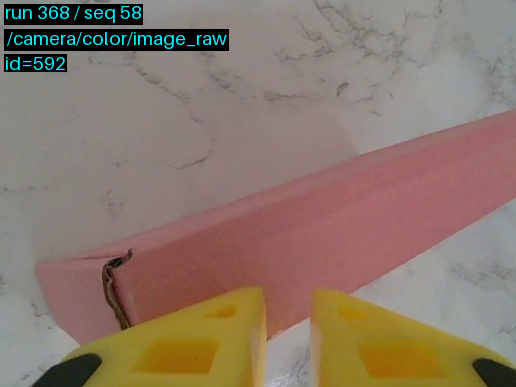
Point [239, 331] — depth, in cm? Roughly 7.3 cm from the viewpoint.
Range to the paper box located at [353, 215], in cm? The depth is 11.5 cm.
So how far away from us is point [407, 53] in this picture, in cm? It's roughly 33.6 cm from the lens.
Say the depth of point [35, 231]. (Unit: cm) Close to 19.4 cm.
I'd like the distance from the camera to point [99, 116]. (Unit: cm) It's about 21.3 cm away.
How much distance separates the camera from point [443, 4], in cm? 37.1 cm.
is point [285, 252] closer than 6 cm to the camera no
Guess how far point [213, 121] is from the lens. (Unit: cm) Looks like 24.3 cm.
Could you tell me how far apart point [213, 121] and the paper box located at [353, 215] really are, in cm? They're about 14.4 cm apart.
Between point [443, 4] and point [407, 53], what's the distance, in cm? Estimated: 8.0 cm.
